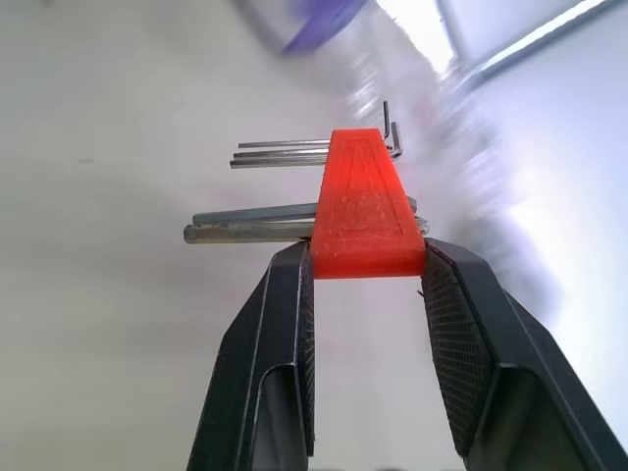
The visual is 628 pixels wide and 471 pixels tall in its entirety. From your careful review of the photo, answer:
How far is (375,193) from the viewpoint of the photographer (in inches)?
4.10

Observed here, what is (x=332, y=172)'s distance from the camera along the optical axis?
112 mm

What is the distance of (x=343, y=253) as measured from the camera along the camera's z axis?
0.296ft

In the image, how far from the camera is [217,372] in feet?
0.197

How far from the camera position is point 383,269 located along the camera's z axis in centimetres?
9.0

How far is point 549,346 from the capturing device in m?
0.060

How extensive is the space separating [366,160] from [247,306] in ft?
0.211

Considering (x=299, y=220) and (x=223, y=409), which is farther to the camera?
(x=299, y=220)

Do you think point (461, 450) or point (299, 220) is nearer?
point (461, 450)

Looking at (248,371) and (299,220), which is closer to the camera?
(248,371)

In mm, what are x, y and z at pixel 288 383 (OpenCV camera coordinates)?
(-4, 23, 61)

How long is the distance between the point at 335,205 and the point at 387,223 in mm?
14

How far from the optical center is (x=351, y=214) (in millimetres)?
98

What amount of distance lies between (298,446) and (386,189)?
6.6 centimetres

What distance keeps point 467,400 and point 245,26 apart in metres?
0.308

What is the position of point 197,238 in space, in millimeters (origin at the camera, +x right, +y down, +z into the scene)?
(-30, 1, 102)

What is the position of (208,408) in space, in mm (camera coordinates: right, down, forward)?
(-15, 25, 56)

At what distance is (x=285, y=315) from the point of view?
67 millimetres

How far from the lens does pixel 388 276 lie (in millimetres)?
92

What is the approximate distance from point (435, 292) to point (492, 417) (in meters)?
0.027
